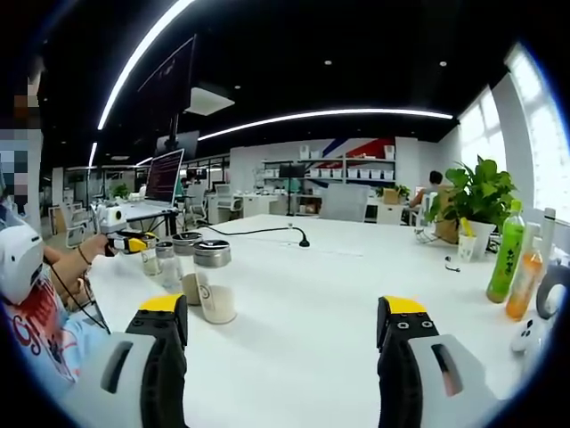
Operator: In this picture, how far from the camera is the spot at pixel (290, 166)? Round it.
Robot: 404 centimeters
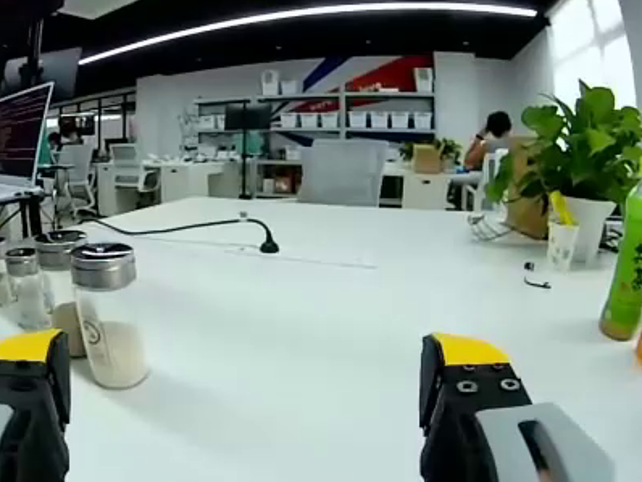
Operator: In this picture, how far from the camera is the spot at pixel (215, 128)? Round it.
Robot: 502 centimeters
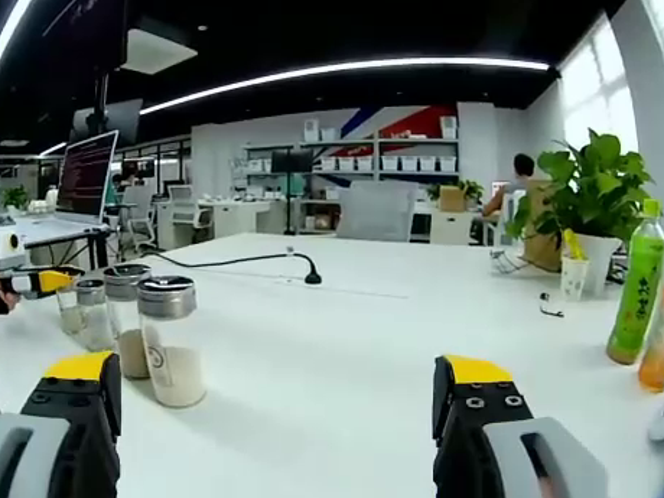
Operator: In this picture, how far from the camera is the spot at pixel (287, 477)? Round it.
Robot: 18 centimeters
